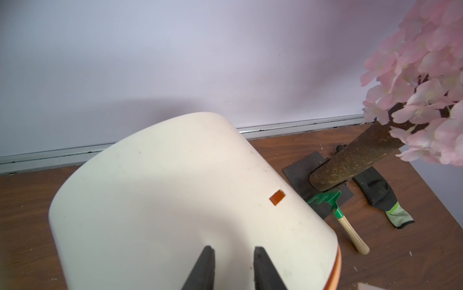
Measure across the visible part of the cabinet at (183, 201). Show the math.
True size ≈ 21.7 cm
Edge pixels: (52, 201), (304, 201)
Apparent size = 304 - 52 = 252 px
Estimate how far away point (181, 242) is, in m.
0.107
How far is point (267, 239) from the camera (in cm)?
11.4
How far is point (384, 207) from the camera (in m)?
0.427
